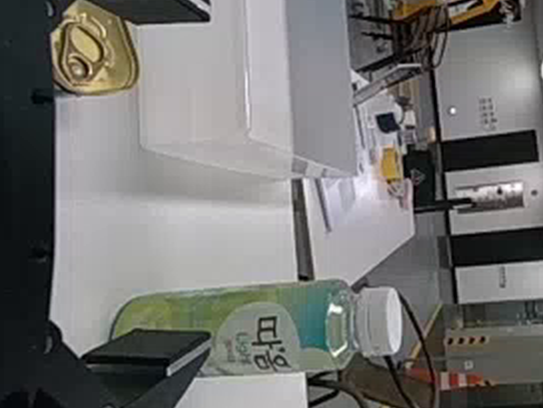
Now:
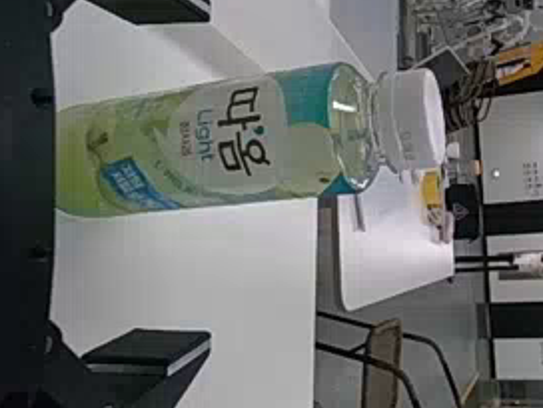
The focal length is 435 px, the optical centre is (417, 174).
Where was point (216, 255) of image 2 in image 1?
hidden
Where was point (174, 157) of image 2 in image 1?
[222, 362]
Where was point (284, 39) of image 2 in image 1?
[263, 164]
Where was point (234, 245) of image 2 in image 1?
hidden
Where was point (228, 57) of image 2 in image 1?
[217, 181]
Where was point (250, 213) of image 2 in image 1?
hidden
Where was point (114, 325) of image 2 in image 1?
out of view
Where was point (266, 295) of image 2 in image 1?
hidden
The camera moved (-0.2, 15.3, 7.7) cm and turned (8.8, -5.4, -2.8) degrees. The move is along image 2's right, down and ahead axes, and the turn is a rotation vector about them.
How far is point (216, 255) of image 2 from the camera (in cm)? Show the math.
In image 1: hidden, so can't triangulate
Depth ≈ 30.3 cm
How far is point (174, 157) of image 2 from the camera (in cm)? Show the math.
In image 1: (222, 362)
Lens distortion: small
Without the rotation = (222, 362) rotated by (-8.8, 5.4, 2.8) degrees = (245, 428)
Parallax in y = 428 - 157 = 271 px
Pixels from centre = 428 - 174 = 254 px
Depth = (focal length * move down - pixels from centre * move ahead) / parallax = (435 * 15.3 - 254 * 7.7) / 271 = (6655.5 - 1955.8) / 271 = 4699.7 / 271 = 17.3 cm
